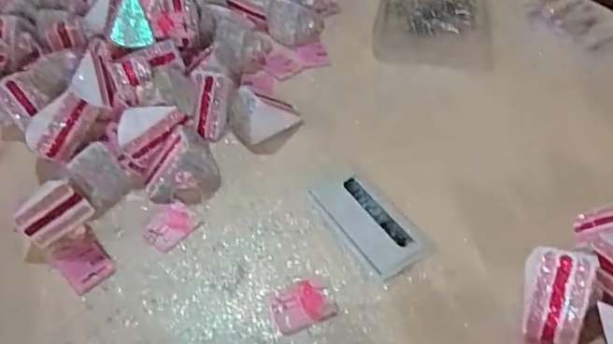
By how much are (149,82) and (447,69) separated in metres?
0.450

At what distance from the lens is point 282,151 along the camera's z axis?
747 mm

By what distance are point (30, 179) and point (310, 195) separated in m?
0.414

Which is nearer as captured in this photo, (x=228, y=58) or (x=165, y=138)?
(x=165, y=138)

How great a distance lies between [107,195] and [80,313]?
0.506 feet

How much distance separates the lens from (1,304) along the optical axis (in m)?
0.631

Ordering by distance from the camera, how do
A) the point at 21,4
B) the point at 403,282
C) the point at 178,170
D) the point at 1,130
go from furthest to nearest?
the point at 21,4
the point at 1,130
the point at 178,170
the point at 403,282

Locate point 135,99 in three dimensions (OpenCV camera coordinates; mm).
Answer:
(-231, -98, 737)

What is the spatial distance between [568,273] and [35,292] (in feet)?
1.896

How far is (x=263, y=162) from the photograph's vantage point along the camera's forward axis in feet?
2.387

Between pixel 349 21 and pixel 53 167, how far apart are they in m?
0.543

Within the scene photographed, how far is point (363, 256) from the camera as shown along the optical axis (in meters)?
0.607

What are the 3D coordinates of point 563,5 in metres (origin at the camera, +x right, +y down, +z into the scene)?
(0.451, -0.294, 0.957)

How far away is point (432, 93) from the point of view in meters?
0.853

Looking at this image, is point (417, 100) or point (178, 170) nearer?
point (178, 170)

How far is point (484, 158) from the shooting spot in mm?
827

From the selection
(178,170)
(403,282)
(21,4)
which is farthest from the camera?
(21,4)

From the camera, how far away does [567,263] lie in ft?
1.720

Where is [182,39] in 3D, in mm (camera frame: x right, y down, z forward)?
(-197, -211, 867)

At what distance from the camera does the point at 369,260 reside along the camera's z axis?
1.972ft

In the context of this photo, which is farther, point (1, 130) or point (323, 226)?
point (1, 130)

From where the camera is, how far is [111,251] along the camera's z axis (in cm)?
63.8

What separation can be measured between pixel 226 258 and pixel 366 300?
16.6 cm
